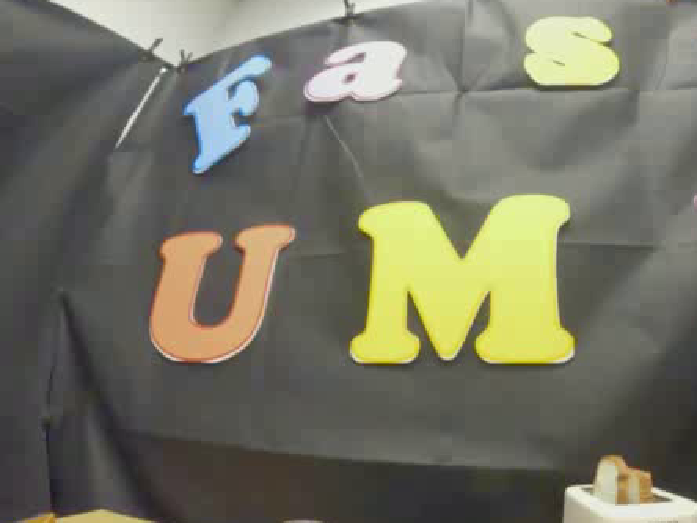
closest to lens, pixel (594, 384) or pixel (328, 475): pixel (594, 384)
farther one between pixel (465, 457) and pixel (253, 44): pixel (253, 44)
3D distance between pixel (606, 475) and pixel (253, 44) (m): 1.530
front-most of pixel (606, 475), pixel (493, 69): pixel (606, 475)
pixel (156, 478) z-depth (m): 0.859
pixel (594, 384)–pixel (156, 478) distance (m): 0.828
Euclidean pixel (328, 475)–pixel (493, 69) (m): 0.951
